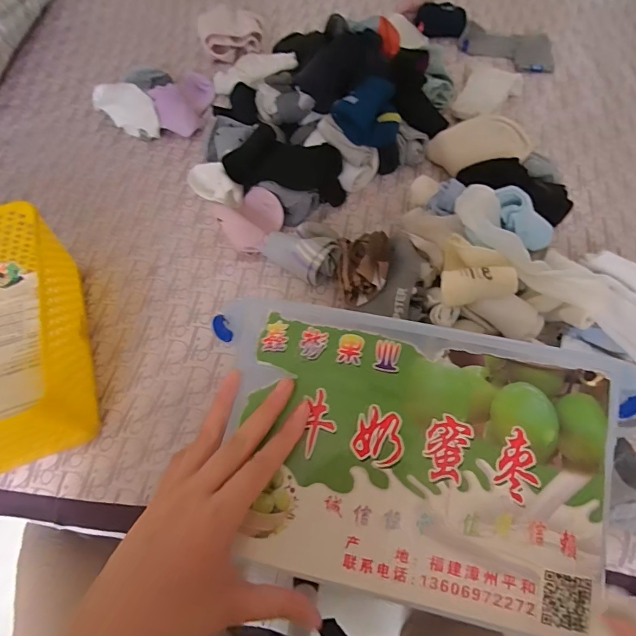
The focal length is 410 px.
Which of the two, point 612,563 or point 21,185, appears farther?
point 21,185

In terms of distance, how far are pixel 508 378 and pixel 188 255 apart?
0.45 metres

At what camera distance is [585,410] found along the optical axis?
10.70 inches

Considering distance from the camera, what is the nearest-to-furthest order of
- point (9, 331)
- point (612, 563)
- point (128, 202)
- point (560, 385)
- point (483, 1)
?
point (560, 385) < point (612, 563) < point (9, 331) < point (128, 202) < point (483, 1)

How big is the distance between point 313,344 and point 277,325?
0.03m

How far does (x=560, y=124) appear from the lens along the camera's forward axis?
0.66 meters

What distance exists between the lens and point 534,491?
0.26 metres

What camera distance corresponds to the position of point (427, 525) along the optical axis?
261 millimetres

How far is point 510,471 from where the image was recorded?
10.40 inches

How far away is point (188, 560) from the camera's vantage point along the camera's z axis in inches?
9.17

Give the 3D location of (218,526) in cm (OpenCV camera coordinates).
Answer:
(-5.8, 12.2, 24.2)

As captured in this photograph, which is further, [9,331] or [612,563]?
[9,331]

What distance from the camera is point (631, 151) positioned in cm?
62.0

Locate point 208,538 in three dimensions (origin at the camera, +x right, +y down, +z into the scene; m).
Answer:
(-0.063, 0.127, 0.237)

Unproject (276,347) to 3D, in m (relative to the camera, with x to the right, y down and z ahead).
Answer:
(-0.031, 0.022, 0.301)

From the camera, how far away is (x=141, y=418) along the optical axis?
0.47 meters

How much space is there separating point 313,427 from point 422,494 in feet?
0.27

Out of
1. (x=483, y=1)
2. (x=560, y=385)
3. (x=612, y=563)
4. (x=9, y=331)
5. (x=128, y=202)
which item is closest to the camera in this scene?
(x=560, y=385)

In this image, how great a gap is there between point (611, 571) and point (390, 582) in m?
0.29

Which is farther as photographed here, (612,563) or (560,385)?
(612,563)

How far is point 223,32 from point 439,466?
2.644 feet

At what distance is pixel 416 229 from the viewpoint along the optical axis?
499 millimetres

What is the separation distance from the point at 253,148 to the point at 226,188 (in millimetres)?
71
